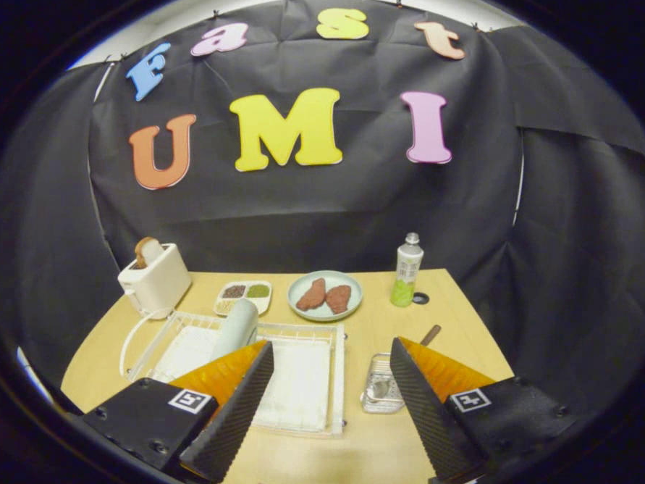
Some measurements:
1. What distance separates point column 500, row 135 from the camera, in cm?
approximately 59.7 cm
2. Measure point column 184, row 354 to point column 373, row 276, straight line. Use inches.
approximately 23.0 in
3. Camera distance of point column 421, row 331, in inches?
approximately 17.8 in
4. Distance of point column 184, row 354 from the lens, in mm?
approximately 390 mm
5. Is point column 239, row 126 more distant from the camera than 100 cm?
no
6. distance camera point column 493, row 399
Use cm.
approximately 4.7 cm
